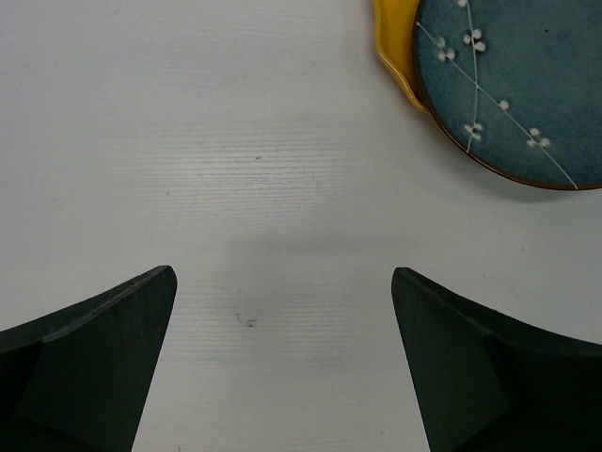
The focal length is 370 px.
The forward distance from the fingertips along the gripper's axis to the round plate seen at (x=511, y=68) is 0.19 m.
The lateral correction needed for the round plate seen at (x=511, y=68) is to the right.
